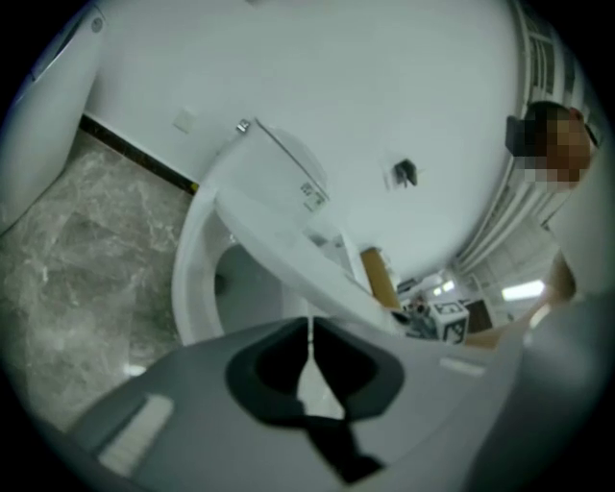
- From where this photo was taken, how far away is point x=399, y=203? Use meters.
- 1.022 meters
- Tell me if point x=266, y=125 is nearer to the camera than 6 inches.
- nope
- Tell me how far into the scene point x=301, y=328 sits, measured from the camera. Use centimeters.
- 9.4 centimeters
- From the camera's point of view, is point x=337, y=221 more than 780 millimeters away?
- yep
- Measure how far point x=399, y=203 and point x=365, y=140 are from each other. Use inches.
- 24.6 inches
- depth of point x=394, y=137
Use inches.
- 23.6 inches
